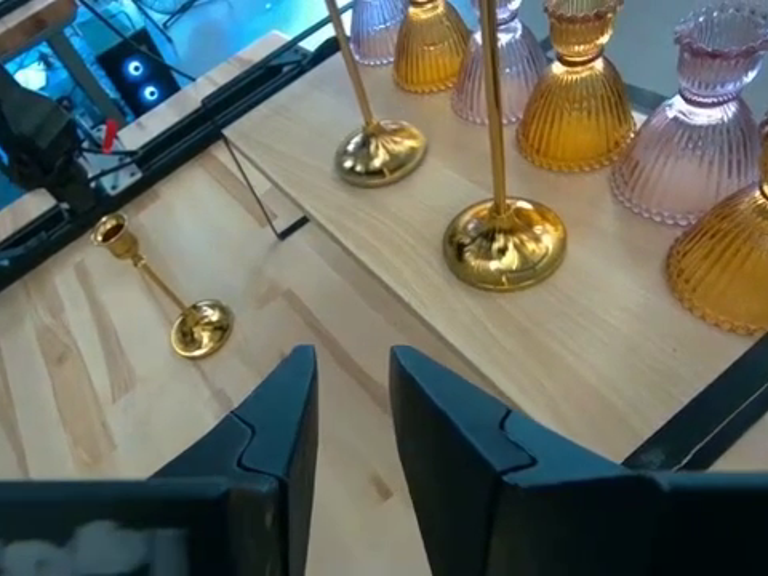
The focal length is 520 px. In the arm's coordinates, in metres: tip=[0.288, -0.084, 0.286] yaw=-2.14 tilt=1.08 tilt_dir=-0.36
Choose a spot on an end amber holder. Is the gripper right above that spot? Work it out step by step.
End amber holder: pixel (749, 261)
Spot straight below the gripper: below the image
Offset right in the image ≈ 0.140 m
Offset up in the image ≈ 0.093 m
Image right, in the arm's axes = (cos(yaw), sin(yaw)) = (cos(-2.14), sin(-2.14)) = (-0.539, -0.842)
Image up, in the arm's axes = (-sin(yaw), cos(yaw)) = (0.842, -0.539)
Move = offset right × image right + offset up × image up = 0.140 × (-0.539, -0.842) + 0.093 × (0.842, -0.539) = (0.003, -0.168) m
New position = tip + move = (0.288, -0.084) + (0.003, -0.168) = (0.291, -0.252) m
Length of the move = √(0.003² + (-0.168)²) = 0.168 m
Lined up (within 0.02 m)? 0.168 ≥ 0.02, so no
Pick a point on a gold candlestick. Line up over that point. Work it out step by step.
Gold candlestick: pixel (200, 330)
Spot straight below the gripper: below the image
Offset right in the image ≈ -0.233 m
Offset up in the image ≈ 0.237 m
Image right, in the arm's axes = (cos(yaw), sin(yaw)) = (cos(-2.14), sin(-2.14)) = (-0.539, -0.842)
Image up, in the arm's axes = (-sin(yaw), cos(yaw)) = (0.842, -0.539)
Move = offset right × image right + offset up × image up = -0.233 × (-0.539, -0.842) + 0.237 × (0.842, -0.539) = (0.325, 0.068) m
New position = tip + move = (0.288, -0.084) + (0.325, 0.068) = (0.613, -0.016) m
Length of the move = √(0.325² + 0.068²) = 0.332 m
Lined up to begin with (within 0.02 m)? 0.332 ≥ 0.02, so no
